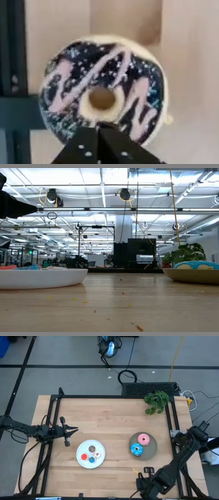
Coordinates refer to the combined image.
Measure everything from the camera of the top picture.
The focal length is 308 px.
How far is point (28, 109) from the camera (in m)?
0.22
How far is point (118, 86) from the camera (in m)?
0.18
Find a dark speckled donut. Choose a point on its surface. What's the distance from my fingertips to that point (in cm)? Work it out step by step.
Where the fingertips would meet: at (95, 133), depth ~ 10.9 cm
Dark speckled donut: at (104, 92), depth ~ 18.9 cm
Ahead = object depth - fingertip depth = 18.9 - 10.9 = 8.0 cm
Right of the fingertips ~ 1.4 cm
Down from the fingertips ~ -1.2 cm
Distance = sqrt(ahead**2 + right**2 + down**2) = sqrt(8.0**2 + 1.4**2 + (-1.2)**2) = 8.2 cm
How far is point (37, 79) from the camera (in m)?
0.22
